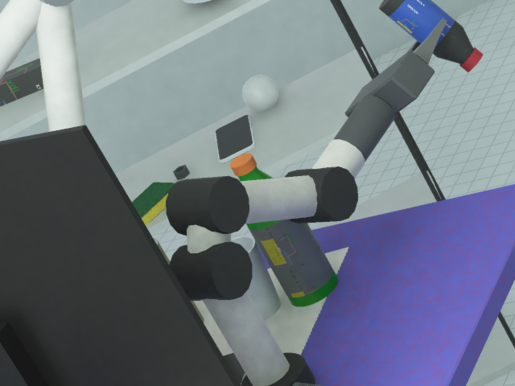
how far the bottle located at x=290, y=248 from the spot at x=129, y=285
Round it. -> 0.5 m
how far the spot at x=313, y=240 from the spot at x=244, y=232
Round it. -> 2.5 m
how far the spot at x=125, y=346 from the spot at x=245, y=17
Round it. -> 3.3 m
